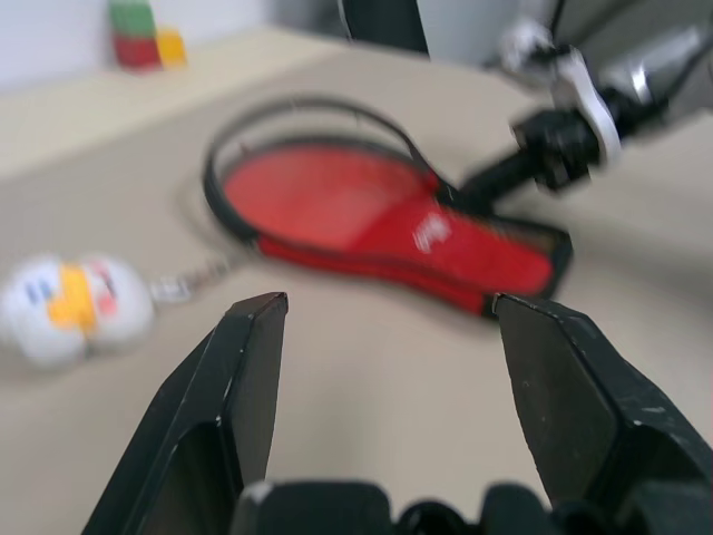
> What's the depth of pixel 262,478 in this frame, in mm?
about 74 mm
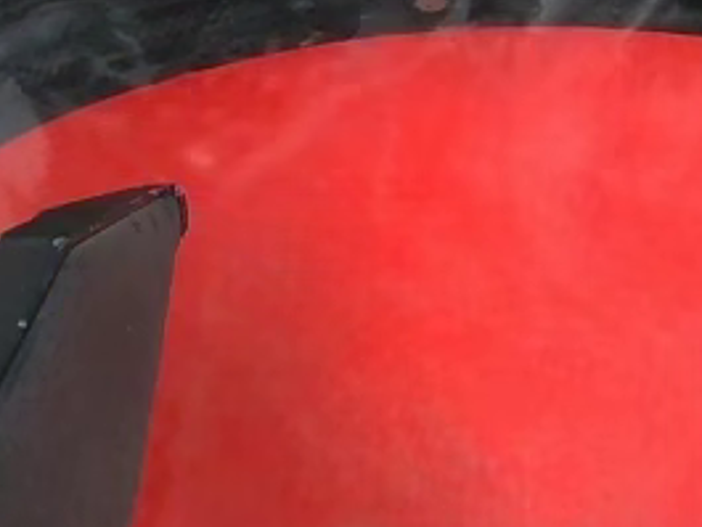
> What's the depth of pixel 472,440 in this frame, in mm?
about 103 mm
